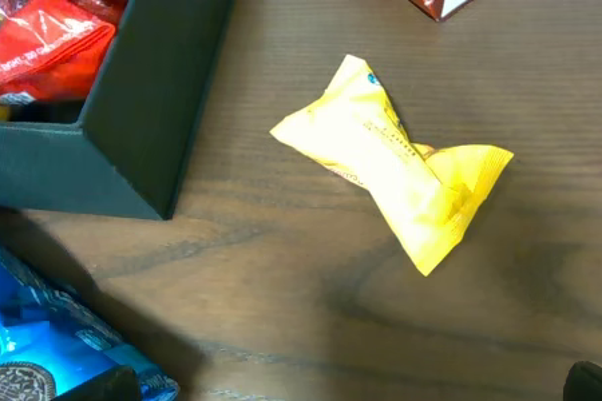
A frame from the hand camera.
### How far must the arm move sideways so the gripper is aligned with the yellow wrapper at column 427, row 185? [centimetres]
3.4 right

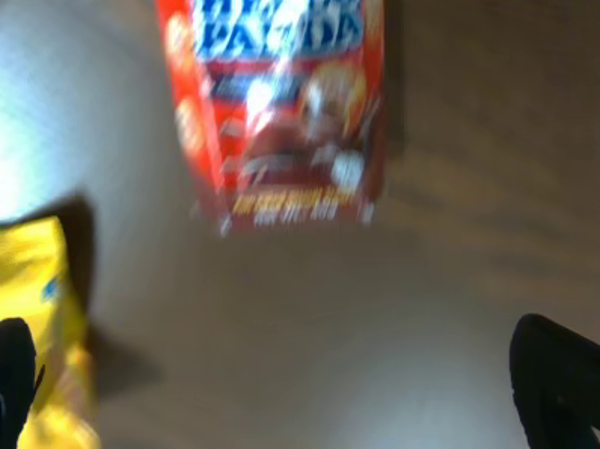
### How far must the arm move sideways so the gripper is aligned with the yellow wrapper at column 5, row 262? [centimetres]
11.2 left

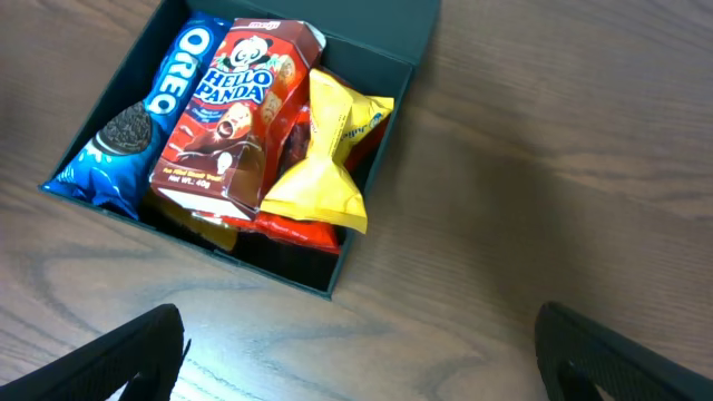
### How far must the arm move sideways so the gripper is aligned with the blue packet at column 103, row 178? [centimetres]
15.3 left

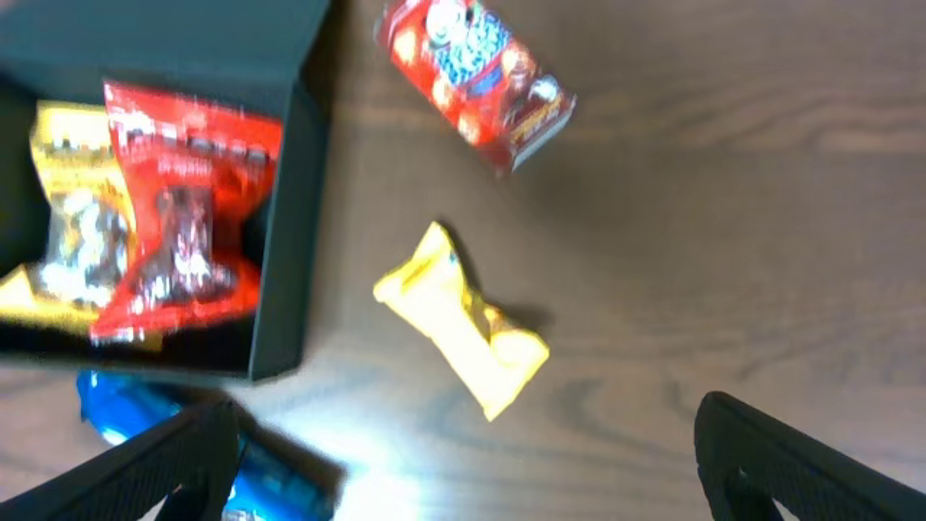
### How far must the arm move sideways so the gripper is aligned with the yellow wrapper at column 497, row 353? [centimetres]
2.3 right

